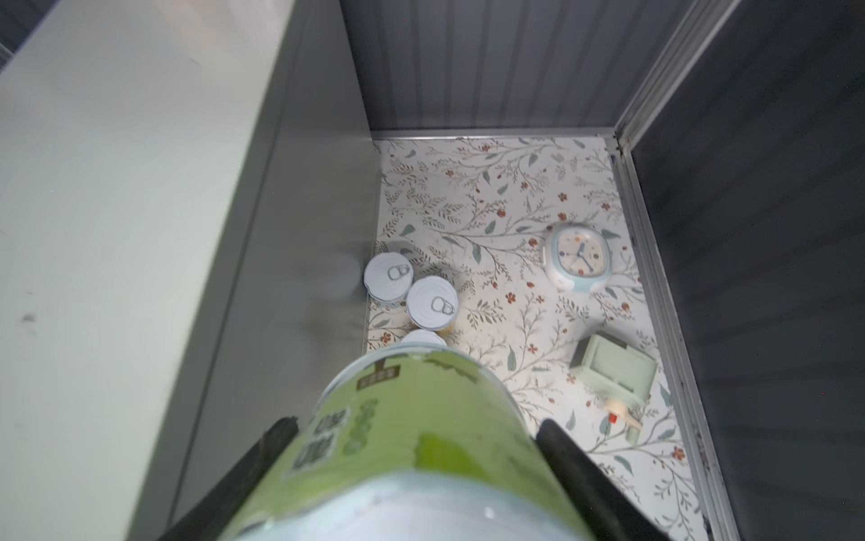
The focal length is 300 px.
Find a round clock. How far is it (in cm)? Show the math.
Position in the image: (579, 255)
Edges: (577, 224), (577, 291)
Size in the image = 291 - 224 = 67 px
True size ≈ 10.5 cm
Depth = focal length * true size / size in the image = 300 * 10.5 / 67 = 47.0 cm
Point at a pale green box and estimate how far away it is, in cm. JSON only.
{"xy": [613, 370], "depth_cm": 38.7}
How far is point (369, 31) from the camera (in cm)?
50.2
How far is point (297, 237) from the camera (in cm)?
23.9
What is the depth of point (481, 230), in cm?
54.4
